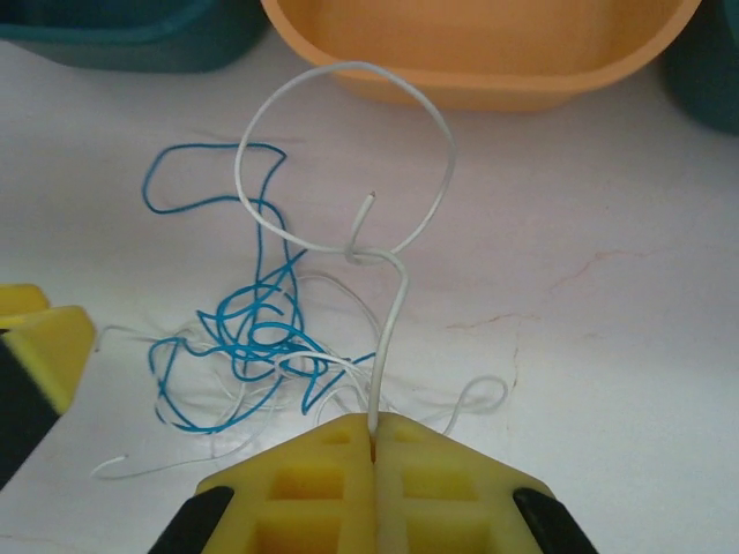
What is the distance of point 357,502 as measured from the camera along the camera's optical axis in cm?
6.1

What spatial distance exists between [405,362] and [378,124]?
0.12 meters

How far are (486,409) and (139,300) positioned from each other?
0.20 metres

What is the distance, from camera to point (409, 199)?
0.762 feet

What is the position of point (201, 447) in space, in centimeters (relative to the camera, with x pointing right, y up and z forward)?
(-9.2, -9.5, 25.1)

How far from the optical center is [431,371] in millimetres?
235

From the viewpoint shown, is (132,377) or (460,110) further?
(132,377)

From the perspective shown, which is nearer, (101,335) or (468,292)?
(468,292)

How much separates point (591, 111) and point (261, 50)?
17.1 centimetres

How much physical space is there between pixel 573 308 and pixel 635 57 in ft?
0.38

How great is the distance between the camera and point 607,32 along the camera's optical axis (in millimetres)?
207

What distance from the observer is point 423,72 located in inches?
6.53

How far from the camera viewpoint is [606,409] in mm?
225

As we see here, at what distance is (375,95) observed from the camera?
0.699ft

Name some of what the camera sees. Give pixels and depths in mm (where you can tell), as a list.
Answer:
- orange tray [485,58]: 222 mm
- white cable [387,335]

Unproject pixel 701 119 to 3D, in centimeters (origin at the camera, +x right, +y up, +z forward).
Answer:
(15.4, 7.3, 20.7)

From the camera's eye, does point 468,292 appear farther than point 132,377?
No

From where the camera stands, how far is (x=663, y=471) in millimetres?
224
